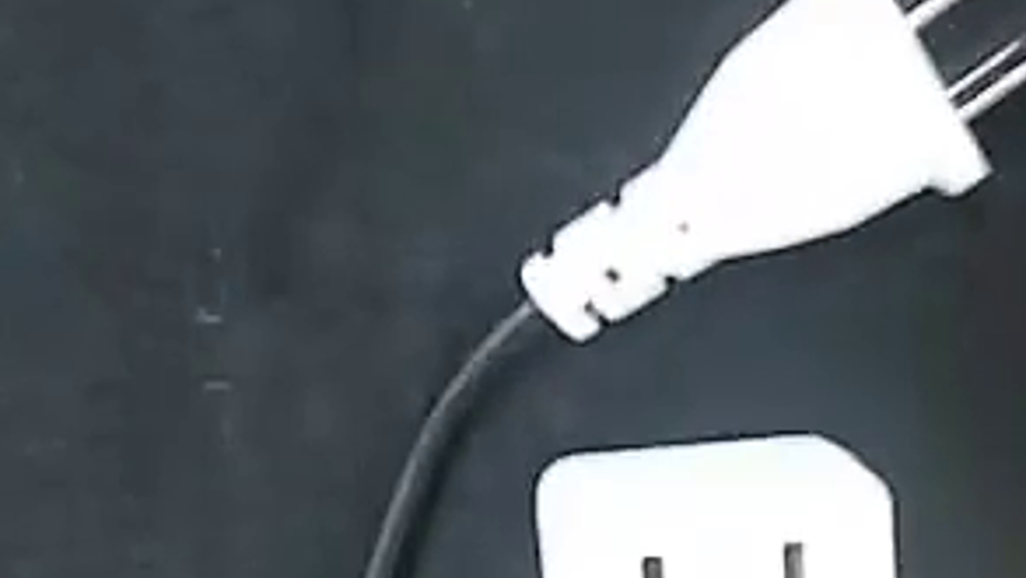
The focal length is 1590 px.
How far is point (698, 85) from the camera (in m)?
0.142
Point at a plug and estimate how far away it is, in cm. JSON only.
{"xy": [828, 120], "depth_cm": 12.8}
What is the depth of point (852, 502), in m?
0.125
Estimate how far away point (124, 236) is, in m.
0.144
